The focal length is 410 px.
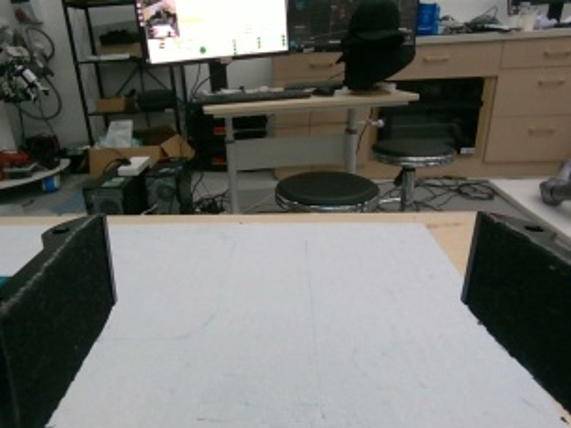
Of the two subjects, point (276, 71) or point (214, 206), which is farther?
point (276, 71)

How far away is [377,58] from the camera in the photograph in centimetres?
152.6

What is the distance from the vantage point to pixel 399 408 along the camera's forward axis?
0.224 meters

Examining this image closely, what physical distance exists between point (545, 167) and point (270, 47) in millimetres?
1936

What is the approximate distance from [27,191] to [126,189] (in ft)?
5.192

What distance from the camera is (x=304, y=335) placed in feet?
0.915

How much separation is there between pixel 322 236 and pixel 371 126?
7.471 feet

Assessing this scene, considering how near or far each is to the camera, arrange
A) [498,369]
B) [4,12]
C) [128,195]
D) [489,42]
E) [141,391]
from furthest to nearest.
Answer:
[4,12]
[489,42]
[128,195]
[498,369]
[141,391]

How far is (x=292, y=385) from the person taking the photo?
9.37 inches

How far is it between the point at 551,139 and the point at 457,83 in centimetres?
64.1

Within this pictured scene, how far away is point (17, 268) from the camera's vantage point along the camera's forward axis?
37.4cm

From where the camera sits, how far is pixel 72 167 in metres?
3.022

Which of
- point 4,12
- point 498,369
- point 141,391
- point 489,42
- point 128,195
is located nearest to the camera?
point 141,391

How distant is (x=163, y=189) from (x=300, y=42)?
888 mm

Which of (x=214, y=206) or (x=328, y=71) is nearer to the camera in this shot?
(x=214, y=206)

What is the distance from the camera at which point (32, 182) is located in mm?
2725

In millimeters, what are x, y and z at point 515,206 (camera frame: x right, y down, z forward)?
(1179, -38, 2218)

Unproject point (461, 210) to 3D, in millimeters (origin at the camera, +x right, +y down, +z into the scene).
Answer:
(916, -19, 2235)

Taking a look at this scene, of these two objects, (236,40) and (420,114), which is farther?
(420,114)

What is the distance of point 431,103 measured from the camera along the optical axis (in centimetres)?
261.7

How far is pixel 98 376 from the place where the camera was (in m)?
0.241

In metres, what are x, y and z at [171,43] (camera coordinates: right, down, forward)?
(-0.474, -0.706, 1.644)

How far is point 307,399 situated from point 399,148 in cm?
156.1
